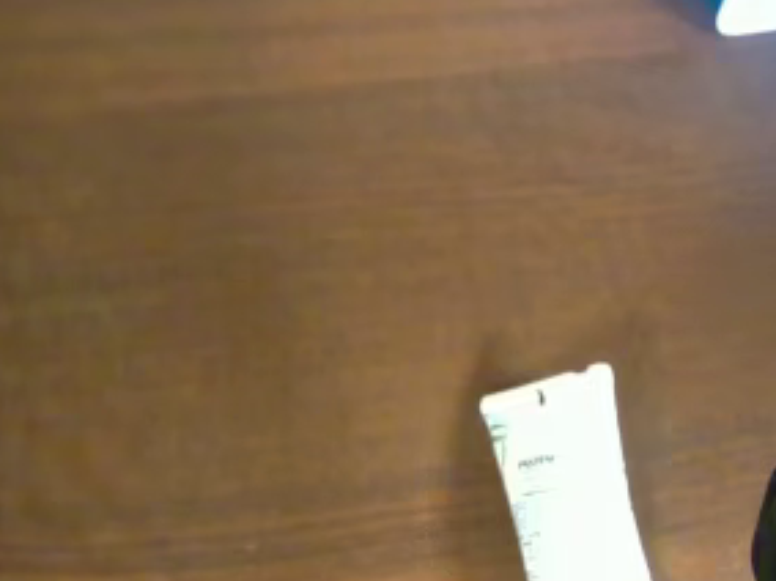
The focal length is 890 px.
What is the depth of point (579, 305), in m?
0.491
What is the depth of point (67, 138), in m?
0.549
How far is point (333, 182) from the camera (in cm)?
52.8
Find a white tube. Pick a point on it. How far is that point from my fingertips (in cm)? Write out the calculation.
Where the fingertips would meet: at (315, 522), depth ≈ 9.5 cm
White tube: at (549, 420), depth ≈ 44.4 cm
Ahead = object depth - fingertip depth = 44.4 - 9.5 = 34.9 cm
Right of the fingertips ≈ 11.3 cm
Down from the fingertips ≈ 7.3 cm
Distance = sqrt(ahead^2 + right^2 + down^2) = sqrt(34.9^2 + 11.3^2 + 7.3^2) = 37.4 cm
